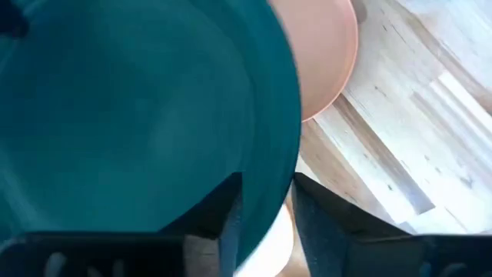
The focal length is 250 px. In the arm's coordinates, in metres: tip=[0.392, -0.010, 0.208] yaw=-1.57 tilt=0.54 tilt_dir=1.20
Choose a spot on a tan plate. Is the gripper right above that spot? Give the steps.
Tan plate: at (318, 20)
Where the gripper would land: (277, 179)
Gap right in the image ≈ -0.035 m, after correcting for the viewing angle (in raw pixels, the point is right of the landing spot)
Gap up in the image ≈ 0.127 m
Image right, in the arm's axes = (cos(yaw), sin(yaw)) = (cos(-1.57), sin(-1.57)) = (0.001, -1.000)
Image up, in the arm's axes = (-sin(yaw), cos(yaw)) = (1.000, 0.001)
Move = gap right · image right + gap up · image up = -0.035 · (0.001, -1.000) + 0.127 · (1.000, 0.001) = (0.127, 0.035) m
Target = tip + move = (0.392, -0.010) + (0.127, 0.035) = (0.519, 0.025) m
Length of the move = √(0.127² + 0.035²) = 0.132 m
Lined up (within 0.02 m)? 0.132 ≥ 0.02, so no
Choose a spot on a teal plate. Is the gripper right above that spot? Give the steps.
Teal plate: at (151, 102)
Where the gripper would land: (277, 179)
Gap right in the image ≈ -0.078 m
Gap up in the image ≈ 0.035 m
Image right, in the arm's axes = (cos(yaw), sin(yaw)) = (cos(-1.57), sin(-1.57)) = (0.001, -1.000)
Image up, in the arm's axes = (-sin(yaw), cos(yaw)) = (1.000, 0.001)
Move = gap right · image right + gap up · image up = -0.078 · (0.001, -1.000) + 0.035 · (1.000, 0.001) = (0.035, 0.078) m
Target = tip + move = (0.392, -0.010) + (0.035, 0.078) = (0.427, 0.068) m
Length of the move = √(0.035² + 0.078²) = 0.085 m
Lined up (within 0.02 m)? 0.085 ≥ 0.02, so no
